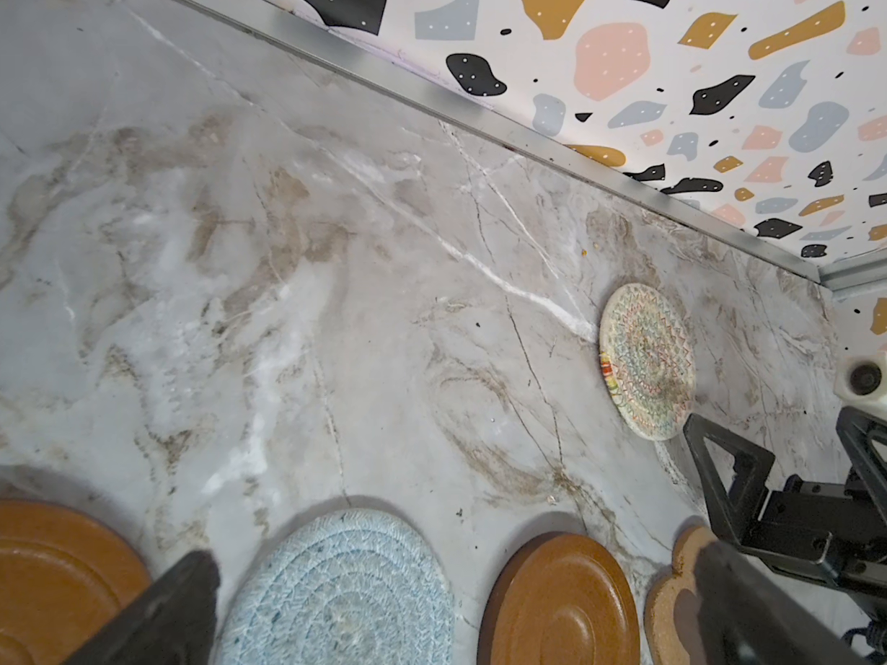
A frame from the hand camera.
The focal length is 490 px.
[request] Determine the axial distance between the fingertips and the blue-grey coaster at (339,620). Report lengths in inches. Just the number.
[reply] 3
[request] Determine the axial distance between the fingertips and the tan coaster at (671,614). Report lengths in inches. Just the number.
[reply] 5
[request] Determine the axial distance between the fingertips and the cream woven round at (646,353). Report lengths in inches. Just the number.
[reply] 10
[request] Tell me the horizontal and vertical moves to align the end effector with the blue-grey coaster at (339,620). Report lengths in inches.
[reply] left 2, then down 5
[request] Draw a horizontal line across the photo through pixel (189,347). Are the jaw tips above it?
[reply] No
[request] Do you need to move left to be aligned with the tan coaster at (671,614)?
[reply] No
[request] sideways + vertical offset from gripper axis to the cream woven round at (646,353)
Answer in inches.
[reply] right 6, then down 4
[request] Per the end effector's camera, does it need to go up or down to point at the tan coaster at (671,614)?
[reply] down
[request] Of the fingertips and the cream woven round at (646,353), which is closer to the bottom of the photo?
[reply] The fingertips
